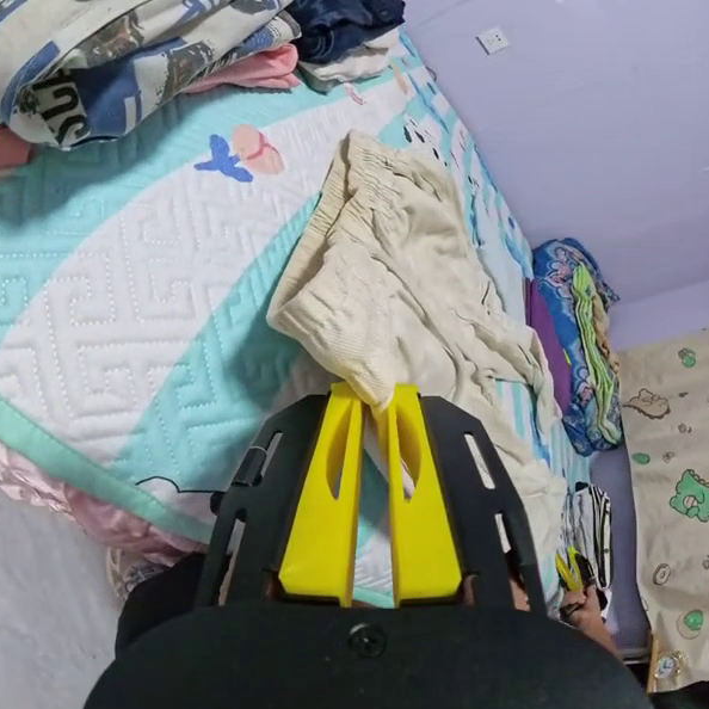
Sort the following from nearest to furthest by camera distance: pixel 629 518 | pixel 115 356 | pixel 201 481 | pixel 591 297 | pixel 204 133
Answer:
pixel 115 356
pixel 201 481
pixel 204 133
pixel 629 518
pixel 591 297

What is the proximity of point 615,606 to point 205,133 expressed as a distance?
5.702 ft

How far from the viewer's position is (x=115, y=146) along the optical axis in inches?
5.63

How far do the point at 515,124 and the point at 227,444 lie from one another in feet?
5.474

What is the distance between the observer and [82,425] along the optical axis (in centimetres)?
12.7

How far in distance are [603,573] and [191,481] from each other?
119.5 centimetres

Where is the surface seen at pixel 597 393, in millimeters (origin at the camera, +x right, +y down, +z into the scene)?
(904, 130, 1039)

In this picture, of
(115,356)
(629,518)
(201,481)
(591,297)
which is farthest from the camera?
(591,297)

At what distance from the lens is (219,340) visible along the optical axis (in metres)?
0.182

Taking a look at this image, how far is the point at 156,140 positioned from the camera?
166 mm

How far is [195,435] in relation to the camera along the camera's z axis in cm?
16.7

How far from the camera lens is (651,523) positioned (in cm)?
88.4

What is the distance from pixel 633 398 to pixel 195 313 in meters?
1.823

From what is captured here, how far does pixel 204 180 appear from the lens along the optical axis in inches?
7.56

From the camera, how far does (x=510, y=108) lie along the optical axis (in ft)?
3.747

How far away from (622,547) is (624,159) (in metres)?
1.743

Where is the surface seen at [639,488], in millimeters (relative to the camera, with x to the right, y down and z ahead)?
(1157, 527, 978)

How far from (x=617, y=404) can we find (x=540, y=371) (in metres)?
0.919

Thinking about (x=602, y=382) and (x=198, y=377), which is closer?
(x=198, y=377)

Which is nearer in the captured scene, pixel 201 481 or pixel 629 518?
pixel 201 481

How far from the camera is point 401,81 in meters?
0.697

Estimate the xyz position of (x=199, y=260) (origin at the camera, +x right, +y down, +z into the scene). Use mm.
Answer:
(-90, -55, 181)

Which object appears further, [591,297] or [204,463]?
[591,297]
